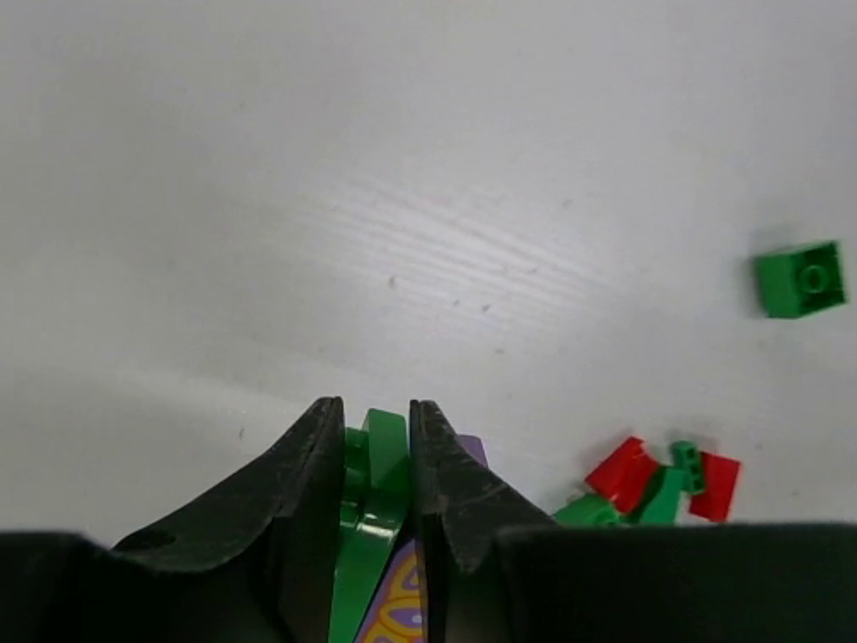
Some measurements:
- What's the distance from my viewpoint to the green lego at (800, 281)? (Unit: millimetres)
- 312 mm.
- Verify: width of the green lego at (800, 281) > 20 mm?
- Yes.
